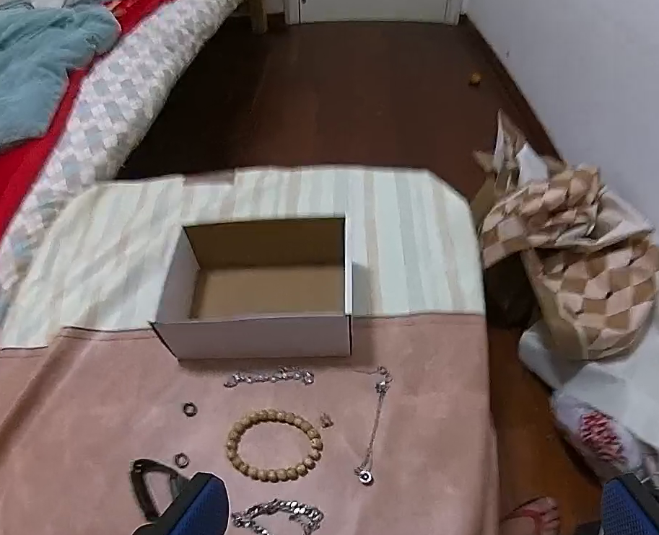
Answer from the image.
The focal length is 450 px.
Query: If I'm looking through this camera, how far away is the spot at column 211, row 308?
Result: 0.461 m
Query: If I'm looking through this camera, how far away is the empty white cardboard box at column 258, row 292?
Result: 0.472 m
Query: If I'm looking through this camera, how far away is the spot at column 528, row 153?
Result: 0.972 m
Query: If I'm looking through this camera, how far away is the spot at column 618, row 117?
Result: 0.892 m
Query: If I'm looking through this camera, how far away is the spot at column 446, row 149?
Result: 1.375 m
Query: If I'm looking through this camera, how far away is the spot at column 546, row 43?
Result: 1.245 m
